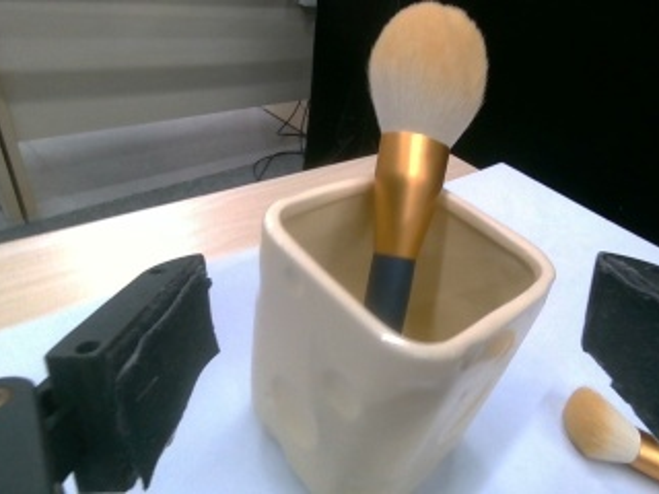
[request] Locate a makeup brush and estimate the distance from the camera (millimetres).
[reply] (425, 83), 153 mm
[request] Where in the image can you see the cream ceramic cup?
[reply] (379, 379)
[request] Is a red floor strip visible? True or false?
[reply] False.
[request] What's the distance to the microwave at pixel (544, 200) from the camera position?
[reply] This photo doesn't show any microwave.
